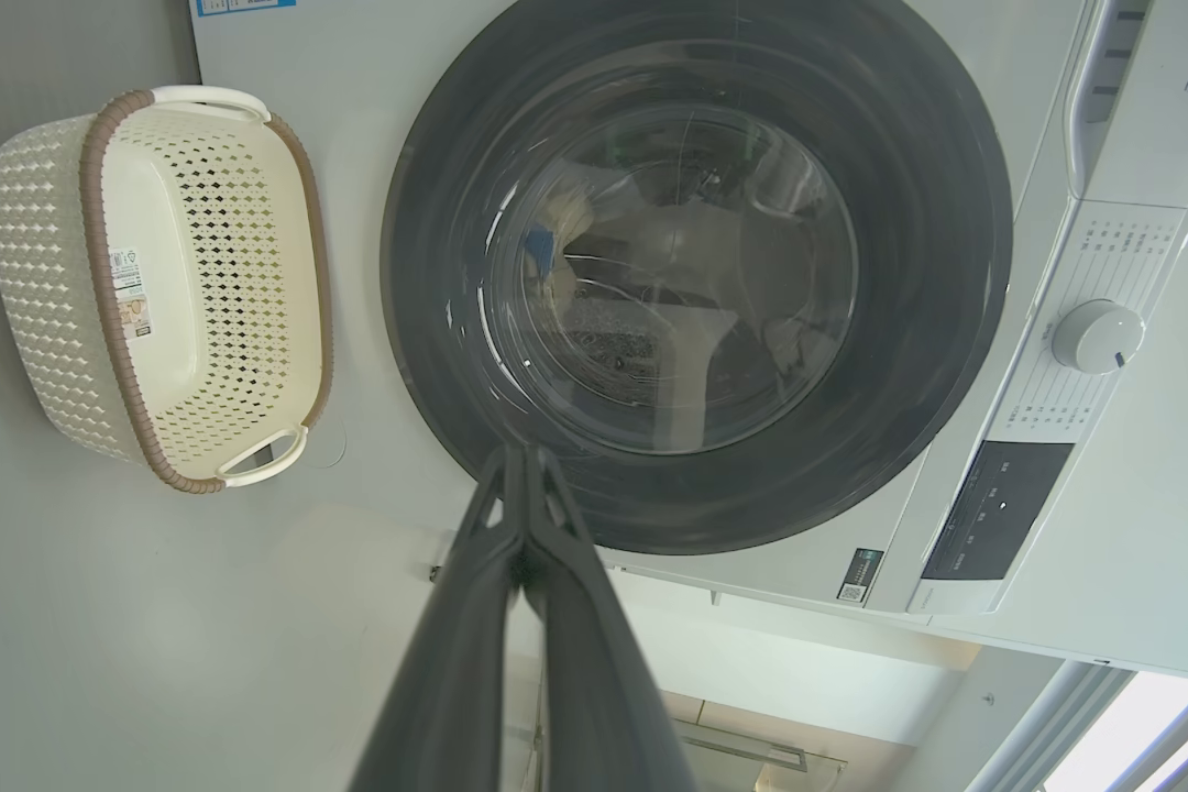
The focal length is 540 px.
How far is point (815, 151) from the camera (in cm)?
39.5
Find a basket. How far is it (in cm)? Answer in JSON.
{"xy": [151, 205], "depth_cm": 48.9}
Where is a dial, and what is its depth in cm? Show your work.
Position in the image: (1099, 331)
Edge pixels: (1084, 372), (1112, 301)
Size in pixels = √((1112 − 1084)² + (372 − 301)²) = 76 px
Real size ≈ 5.4 cm
Depth = focal length × real size / size in pixels = 540 × 5.4 / 76 = 38.4 cm
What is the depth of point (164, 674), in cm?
56.9
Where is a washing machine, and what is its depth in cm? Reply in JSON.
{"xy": [752, 240], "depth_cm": 44.7}
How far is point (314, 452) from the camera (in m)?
0.604
